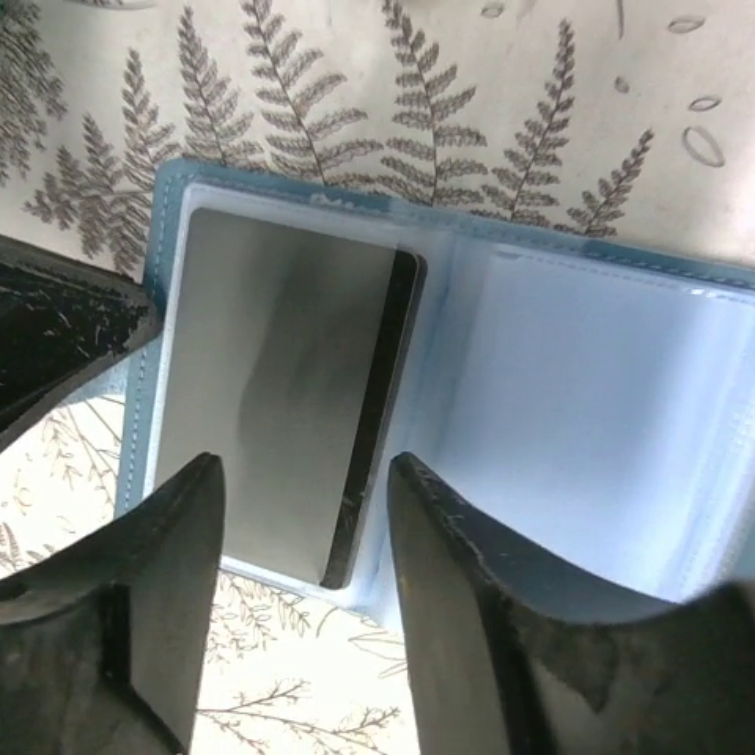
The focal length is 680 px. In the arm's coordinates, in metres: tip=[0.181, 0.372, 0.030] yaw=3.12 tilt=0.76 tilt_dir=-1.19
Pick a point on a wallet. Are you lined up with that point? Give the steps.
Wallet: at (628, 389)
Going straight down, the gripper lands at: (335, 444)
Gap right in the picture ≈ 0.066 m
Gap up in the picture ≈ 0.016 m
Picture right, in the arm's axes = (cos(yaw), sin(yaw)) = (cos(3.12), sin(3.12)) = (-1.000, 0.022)
Picture up, in the arm's axes = (-sin(yaw), cos(yaw)) = (-0.022, -1.000)
Move = gap right × picture right + gap up × picture up = 0.066 × (-1.000, 0.022) + 0.016 × (-0.022, -1.000) = (-0.066, -0.015) m
Target = tip + move = (0.181, 0.372) + (-0.066, -0.015) = (0.115, 0.357) m
Distance to move = √((-0.066)² + (-0.015)²) = 0.068 m
Lined up (within 0.02 m)? 0.068 ≥ 0.02, so no
